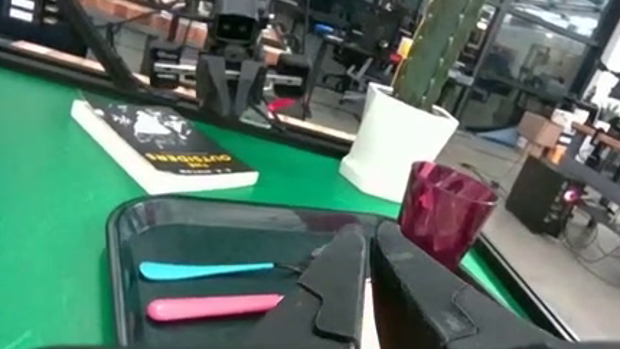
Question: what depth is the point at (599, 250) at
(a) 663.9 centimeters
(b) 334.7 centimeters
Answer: b

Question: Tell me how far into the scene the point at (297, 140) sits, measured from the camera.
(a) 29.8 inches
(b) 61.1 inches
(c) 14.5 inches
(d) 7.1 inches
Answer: a

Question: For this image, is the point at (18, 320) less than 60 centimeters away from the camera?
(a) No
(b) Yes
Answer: b

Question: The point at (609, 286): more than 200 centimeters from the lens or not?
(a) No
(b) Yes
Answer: b

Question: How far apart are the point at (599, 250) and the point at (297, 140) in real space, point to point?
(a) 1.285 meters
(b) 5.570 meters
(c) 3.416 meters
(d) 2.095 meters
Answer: c

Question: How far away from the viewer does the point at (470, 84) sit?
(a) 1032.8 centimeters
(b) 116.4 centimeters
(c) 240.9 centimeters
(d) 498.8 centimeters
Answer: d

